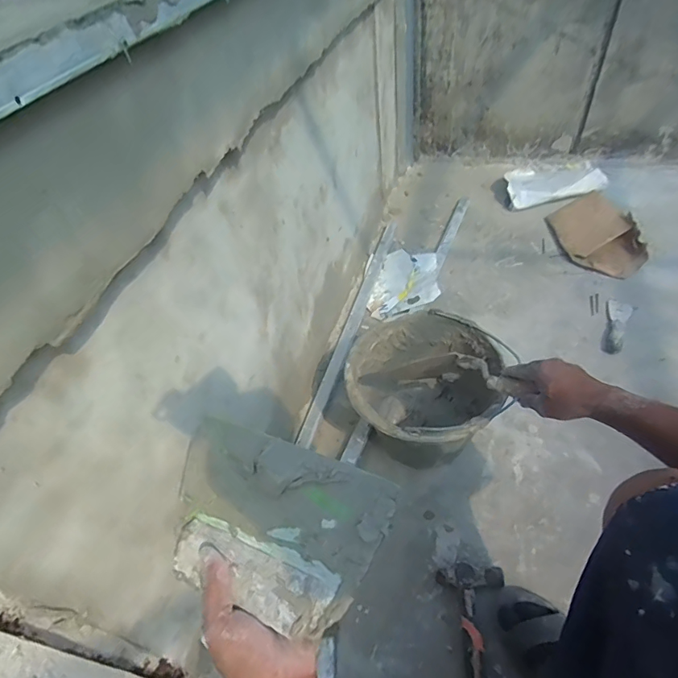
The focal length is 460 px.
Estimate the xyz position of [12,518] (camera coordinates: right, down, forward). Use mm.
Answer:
(-272, 151, 393)

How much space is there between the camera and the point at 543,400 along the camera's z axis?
0.59 meters

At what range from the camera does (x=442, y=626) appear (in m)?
0.72

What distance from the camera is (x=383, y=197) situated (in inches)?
58.95

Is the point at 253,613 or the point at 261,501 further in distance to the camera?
the point at 261,501

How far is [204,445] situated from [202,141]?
337 millimetres

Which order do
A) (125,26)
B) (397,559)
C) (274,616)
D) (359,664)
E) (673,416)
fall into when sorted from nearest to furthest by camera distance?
(274,616)
(125,26)
(673,416)
(359,664)
(397,559)

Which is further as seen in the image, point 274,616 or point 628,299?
point 628,299

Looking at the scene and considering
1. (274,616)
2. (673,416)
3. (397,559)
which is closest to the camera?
(274,616)

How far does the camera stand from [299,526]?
0.38 metres

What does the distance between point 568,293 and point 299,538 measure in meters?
1.03

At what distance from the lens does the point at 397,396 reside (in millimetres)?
990

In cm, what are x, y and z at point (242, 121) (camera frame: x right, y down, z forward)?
(-12.2, -27.8, 60.8)

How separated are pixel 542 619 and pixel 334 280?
0.80m

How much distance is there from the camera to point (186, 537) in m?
0.41

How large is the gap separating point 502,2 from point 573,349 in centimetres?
104.7

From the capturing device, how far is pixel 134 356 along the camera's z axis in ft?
1.67

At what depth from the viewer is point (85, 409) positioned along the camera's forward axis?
452mm

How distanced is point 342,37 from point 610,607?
41.57 inches

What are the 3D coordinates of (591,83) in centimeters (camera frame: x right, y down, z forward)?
(75.9, -76.5, 138.0)

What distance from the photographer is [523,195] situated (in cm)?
138.5

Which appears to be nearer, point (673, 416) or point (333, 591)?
point (333, 591)

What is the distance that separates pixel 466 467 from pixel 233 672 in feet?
2.12
